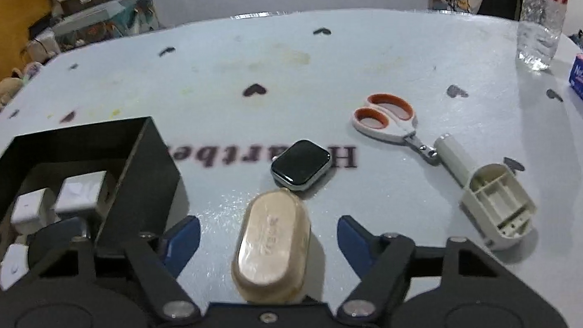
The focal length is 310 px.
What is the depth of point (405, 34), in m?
0.41
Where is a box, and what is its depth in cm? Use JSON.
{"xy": [116, 140], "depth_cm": 24.5}
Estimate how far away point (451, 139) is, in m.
0.23
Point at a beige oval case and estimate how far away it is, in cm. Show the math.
Position in the image: (272, 248)
Edges: (239, 241), (307, 250)
Span in the image = √((307 - 239)² + (250 - 241)²) = 69 px
Real span ≈ 4.0 cm
Distance from the camera = focal length · real span / span in the image = 310 · 4.0 / 69 = 18.0 cm
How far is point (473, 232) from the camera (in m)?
0.18
